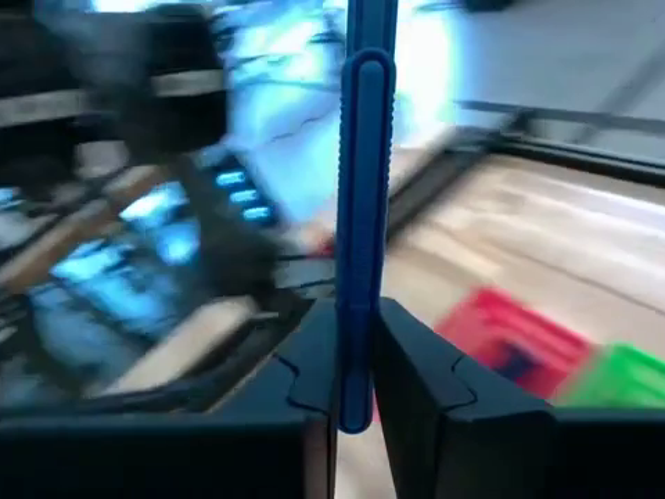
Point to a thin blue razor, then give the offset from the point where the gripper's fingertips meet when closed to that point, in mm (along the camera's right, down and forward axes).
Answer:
[356,221], offset (-3, -23, -23)

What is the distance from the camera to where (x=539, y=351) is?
0.396 metres

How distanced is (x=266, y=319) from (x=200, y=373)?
111 mm

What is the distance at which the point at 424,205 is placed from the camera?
633 mm

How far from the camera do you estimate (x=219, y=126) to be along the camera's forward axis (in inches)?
8.64

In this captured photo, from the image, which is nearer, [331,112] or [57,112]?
[57,112]

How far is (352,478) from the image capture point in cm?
41.0

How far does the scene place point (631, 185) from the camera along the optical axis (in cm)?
49.8

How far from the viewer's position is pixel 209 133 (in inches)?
8.50

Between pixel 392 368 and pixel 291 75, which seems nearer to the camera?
pixel 392 368

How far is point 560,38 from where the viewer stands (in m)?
2.671

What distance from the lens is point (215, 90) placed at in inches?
8.36

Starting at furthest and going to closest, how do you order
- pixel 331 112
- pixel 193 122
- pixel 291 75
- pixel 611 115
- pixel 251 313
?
pixel 291 75 > pixel 331 112 > pixel 611 115 > pixel 251 313 > pixel 193 122

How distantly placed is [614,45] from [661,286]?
254.0 centimetres

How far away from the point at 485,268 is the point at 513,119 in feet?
0.848

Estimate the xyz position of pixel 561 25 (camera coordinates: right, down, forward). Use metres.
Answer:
(1.398, -1.366, 2.764)

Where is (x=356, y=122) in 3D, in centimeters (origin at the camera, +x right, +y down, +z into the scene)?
(0.4, -2.2, 8.0)

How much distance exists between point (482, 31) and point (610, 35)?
95.1 cm
